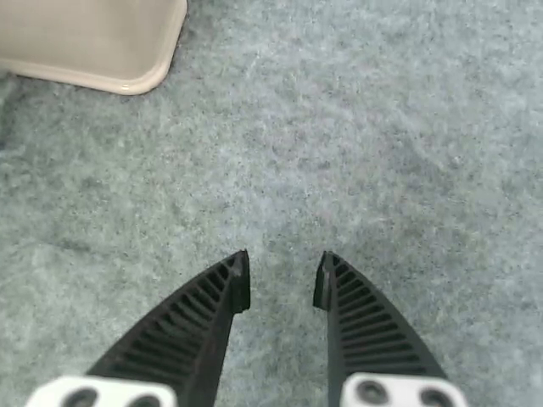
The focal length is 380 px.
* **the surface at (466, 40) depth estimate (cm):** 20.9
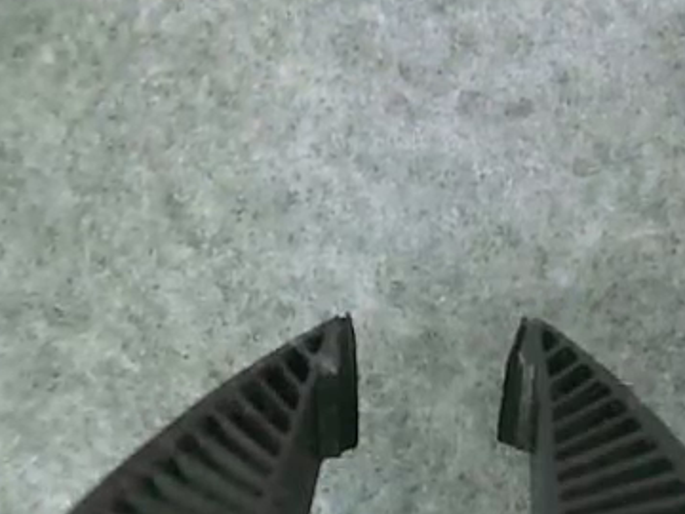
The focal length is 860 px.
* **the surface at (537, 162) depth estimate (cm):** 17.1
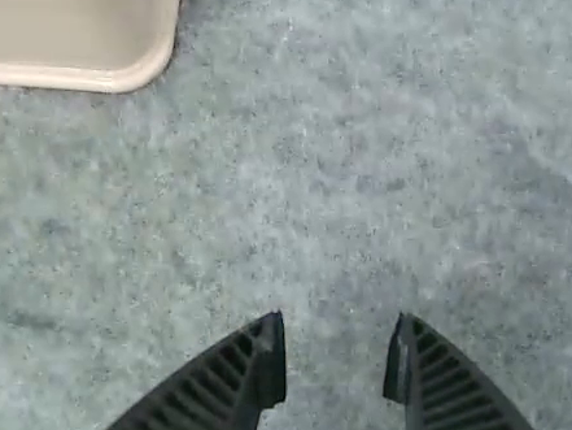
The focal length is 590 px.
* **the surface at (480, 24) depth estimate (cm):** 20.7
